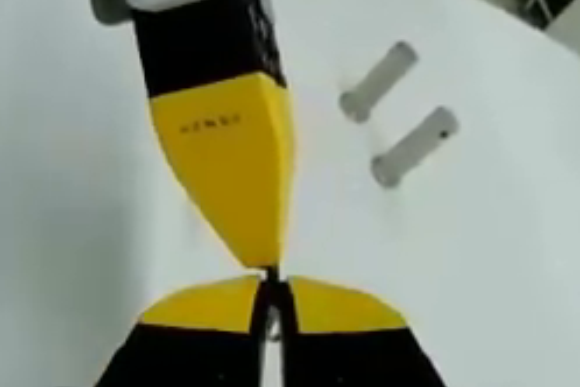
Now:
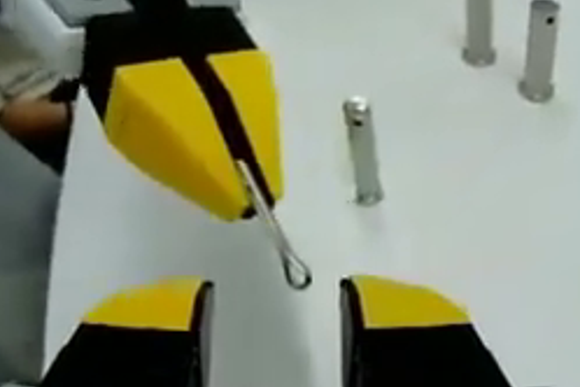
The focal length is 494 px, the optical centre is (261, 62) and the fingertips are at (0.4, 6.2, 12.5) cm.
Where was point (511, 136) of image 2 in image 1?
[345, 199]
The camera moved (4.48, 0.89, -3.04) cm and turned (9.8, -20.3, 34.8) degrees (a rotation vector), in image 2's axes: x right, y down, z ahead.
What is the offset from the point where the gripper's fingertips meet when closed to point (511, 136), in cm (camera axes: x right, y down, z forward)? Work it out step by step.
In image 1: (345, 199)
Lens distortion: too large to triangulate
Depth ≈ 26.7 cm
Right of the camera ≈ 15.0 cm
Down from the camera ≈ 4.4 cm
From the fingertips = (right, down, depth) - fingertips = (15.0, 4.4, 26.7) - (0.4, 6.2, 12.5) = (14.6, -1.8, 14.2) cm
Would the fingertips close on that exact spot? no
